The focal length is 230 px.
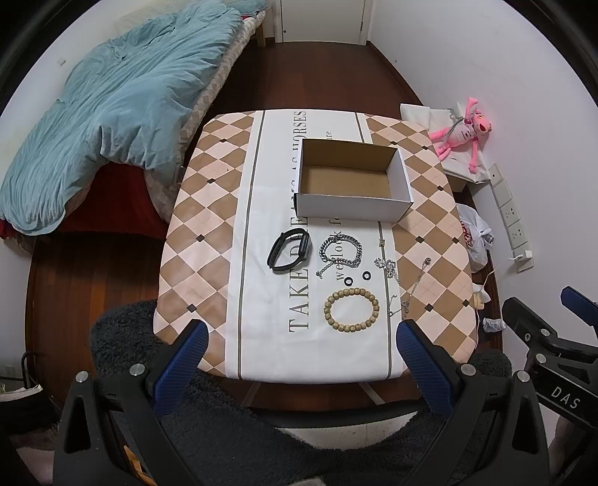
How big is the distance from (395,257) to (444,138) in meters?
0.789

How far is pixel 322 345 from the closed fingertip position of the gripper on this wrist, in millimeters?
208

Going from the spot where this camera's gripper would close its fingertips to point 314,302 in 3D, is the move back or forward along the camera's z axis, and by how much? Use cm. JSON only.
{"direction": "forward", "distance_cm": 20.3}

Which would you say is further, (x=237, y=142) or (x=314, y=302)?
(x=237, y=142)

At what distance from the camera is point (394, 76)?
129.6 centimetres

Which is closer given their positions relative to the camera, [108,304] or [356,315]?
[356,315]

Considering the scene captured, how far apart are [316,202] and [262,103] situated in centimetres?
118.2

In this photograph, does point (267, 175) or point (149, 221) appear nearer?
point (267, 175)

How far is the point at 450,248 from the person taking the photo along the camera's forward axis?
1.186 ft

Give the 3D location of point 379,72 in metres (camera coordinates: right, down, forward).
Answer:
(0.641, -1.472, 1.345)

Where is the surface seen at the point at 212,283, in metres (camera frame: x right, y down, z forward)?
(-0.139, 0.046, 0.342)

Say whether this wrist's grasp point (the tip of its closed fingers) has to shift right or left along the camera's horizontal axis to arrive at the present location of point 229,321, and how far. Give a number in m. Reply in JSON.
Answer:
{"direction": "left", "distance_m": 0.106}

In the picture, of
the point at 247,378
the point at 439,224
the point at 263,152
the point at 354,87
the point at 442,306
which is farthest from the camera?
the point at 354,87

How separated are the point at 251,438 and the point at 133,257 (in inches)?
36.56

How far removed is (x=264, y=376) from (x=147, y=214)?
516 mm

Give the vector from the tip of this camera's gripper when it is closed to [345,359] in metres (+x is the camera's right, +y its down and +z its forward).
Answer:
(0.065, 0.117, 0.175)

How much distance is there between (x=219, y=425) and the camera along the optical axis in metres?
0.227

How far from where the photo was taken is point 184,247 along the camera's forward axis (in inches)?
14.24

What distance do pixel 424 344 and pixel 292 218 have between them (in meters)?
0.321

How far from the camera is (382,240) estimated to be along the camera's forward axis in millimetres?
365

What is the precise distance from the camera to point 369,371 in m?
0.298

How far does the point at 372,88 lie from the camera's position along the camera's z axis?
1238 mm

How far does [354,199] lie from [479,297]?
73.0 cm

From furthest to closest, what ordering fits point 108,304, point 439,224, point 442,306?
point 108,304 → point 439,224 → point 442,306

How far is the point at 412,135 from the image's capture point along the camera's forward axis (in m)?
0.461

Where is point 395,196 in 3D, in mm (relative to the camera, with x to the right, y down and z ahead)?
(167, -103, 374)

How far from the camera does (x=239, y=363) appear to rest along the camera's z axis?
0.302 m
